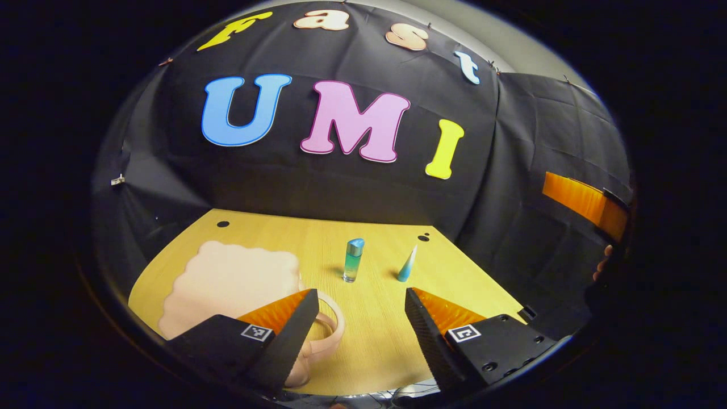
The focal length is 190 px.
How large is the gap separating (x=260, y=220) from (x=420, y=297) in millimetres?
745

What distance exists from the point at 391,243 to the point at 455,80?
867 mm

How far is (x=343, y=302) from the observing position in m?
0.38

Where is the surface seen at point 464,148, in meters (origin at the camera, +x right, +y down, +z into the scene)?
(0.444, -0.313, 0.718)

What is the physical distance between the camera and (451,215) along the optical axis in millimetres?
923

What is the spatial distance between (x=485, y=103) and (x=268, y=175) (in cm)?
106.3

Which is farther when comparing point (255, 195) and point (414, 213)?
point (414, 213)

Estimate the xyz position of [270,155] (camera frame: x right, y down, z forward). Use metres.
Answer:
(-0.338, -0.212, 0.555)

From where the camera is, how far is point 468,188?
33.41 inches

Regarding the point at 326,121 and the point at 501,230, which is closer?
the point at 326,121

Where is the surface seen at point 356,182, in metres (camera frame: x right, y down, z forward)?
(-0.041, -0.117, 0.701)

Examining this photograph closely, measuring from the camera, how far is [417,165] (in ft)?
2.34

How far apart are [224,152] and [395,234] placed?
0.79 metres

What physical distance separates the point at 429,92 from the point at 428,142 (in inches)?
9.71

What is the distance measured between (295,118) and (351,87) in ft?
0.73

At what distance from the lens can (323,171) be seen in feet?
2.12

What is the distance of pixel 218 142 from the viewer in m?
0.45

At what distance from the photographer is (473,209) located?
0.94 m

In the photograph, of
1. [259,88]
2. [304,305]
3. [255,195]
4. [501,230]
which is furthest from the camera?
[501,230]

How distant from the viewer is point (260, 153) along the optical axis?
539mm

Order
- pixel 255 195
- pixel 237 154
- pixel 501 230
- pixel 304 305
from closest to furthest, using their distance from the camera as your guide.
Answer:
pixel 304 305 → pixel 237 154 → pixel 255 195 → pixel 501 230

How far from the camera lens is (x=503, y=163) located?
751 mm
